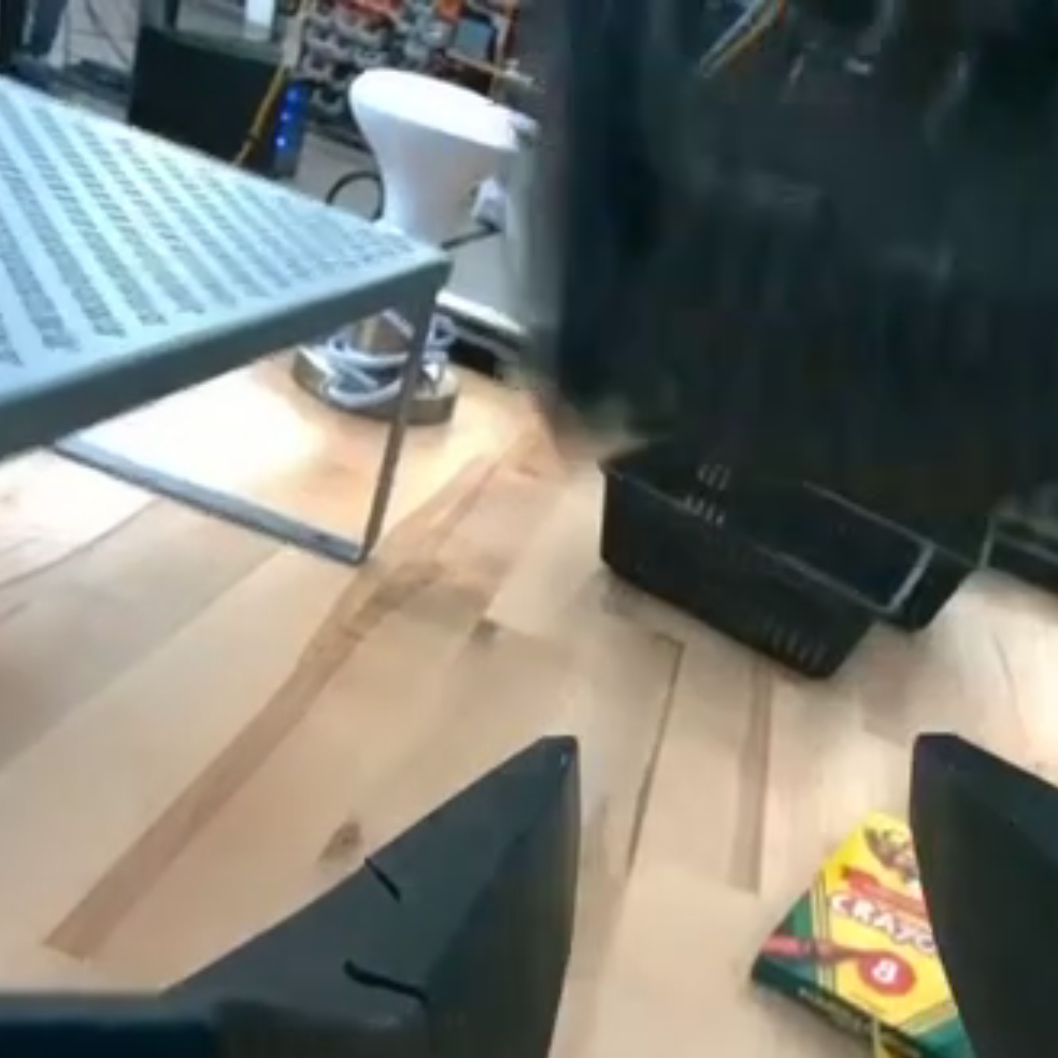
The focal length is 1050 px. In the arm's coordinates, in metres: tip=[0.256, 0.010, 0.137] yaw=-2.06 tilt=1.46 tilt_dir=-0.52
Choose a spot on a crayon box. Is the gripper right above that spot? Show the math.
Crayon box: at (872, 937)
Spot straight below the gripper: below the image
Gap right in the image: about 0.110 m
Gap up in the image: about 0.154 m
Image right, in the arm's axes = (cos(yaw), sin(yaw)) = (cos(-2.06), sin(-2.06)) = (-0.470, -0.883)
Image up, in the arm's axes = (-sin(yaw), cos(yaw)) = (0.883, -0.470)
Move = gap right * image right + gap up * image up = 0.110 * (-0.470, -0.883) + 0.154 * (0.883, -0.470) = (0.084, -0.170) m
New position = tip + move = (0.256, 0.010) + (0.084, -0.170) = (0.340, -0.160) m
Distance to move = sqrt(0.084^2 + (-0.170)^2) = 0.190 m
Lined up (within 0.02 m)? 0.190 >= 0.02, so no
